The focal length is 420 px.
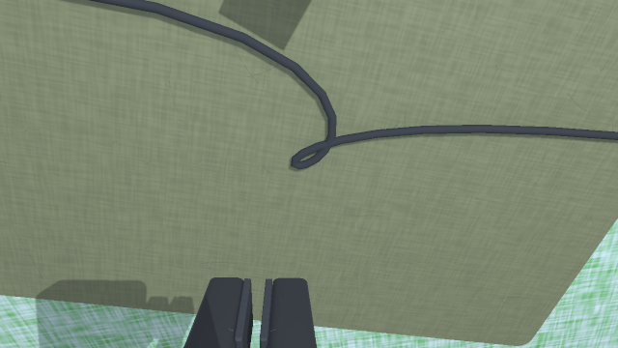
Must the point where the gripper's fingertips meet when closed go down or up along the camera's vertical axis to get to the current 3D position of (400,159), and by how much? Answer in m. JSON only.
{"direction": "up", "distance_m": 0.046}

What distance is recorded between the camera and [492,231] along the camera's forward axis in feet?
1.009

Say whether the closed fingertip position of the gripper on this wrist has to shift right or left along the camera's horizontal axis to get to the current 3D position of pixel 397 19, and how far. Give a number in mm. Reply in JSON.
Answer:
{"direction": "right", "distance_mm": 62}

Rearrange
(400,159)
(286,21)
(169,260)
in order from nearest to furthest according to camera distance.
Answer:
1. (286,21)
2. (400,159)
3. (169,260)

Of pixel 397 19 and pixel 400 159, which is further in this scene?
pixel 400 159

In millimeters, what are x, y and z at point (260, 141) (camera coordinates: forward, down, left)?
(260, -20, 30)

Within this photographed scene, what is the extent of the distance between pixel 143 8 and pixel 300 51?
83 millimetres

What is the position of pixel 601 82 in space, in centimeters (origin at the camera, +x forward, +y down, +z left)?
(25.3, -5.5, -17.5)

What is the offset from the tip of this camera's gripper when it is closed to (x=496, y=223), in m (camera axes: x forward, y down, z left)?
(0.182, -0.001, -0.149)

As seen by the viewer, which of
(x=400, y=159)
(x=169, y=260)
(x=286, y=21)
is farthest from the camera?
(x=169, y=260)

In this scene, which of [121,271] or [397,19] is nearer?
[397,19]

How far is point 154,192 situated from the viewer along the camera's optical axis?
0.274 metres

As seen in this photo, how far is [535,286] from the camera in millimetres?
339

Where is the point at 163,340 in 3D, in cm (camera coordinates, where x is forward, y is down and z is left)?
(34.7, 13.6, 11.9)

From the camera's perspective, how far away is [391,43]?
234mm

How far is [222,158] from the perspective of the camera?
26.4 centimetres

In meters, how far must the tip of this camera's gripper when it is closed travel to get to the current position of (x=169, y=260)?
0.202

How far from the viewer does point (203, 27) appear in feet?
0.721

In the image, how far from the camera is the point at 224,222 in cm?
29.0

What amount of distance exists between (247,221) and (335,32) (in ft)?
0.450

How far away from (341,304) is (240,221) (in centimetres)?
11.1

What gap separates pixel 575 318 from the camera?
36.3 cm

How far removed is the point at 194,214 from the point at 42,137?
0.100 meters

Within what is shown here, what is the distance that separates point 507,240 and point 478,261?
0.027m

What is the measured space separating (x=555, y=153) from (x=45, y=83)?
1.023 feet

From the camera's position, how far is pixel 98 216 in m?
0.281

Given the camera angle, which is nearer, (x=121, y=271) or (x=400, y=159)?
(x=400, y=159)
